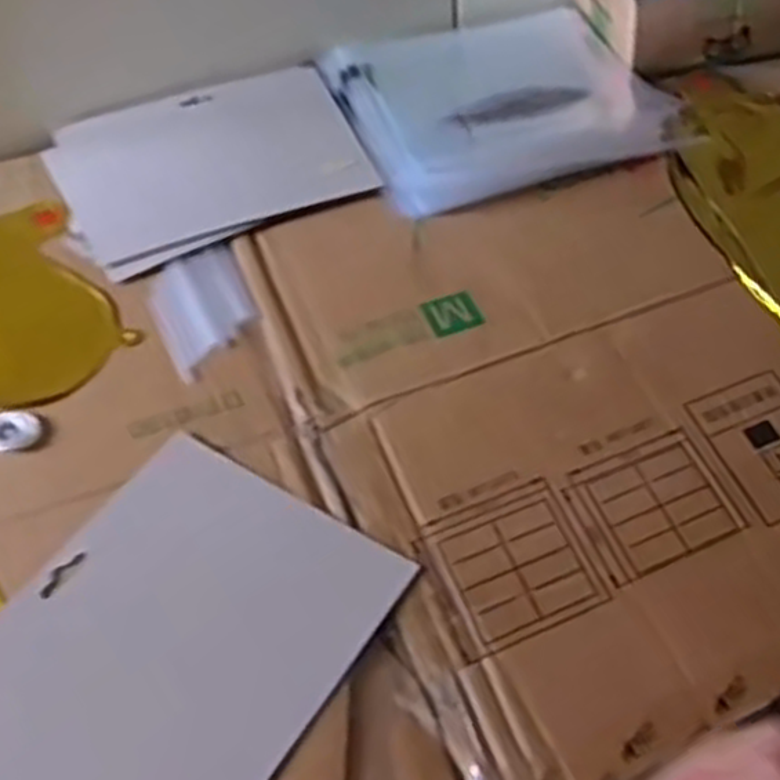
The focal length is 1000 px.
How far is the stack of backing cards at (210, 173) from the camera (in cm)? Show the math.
Edge pixels: (70, 217), (345, 117)
True size ≈ 21.6 cm
Apparent size = √((345 − 70)² + (217 − 117)²) = 293 px
Distance from the camera = focal length × true size ÷ apparent size = 1000 × 21.6 ÷ 293 = 73.7 cm
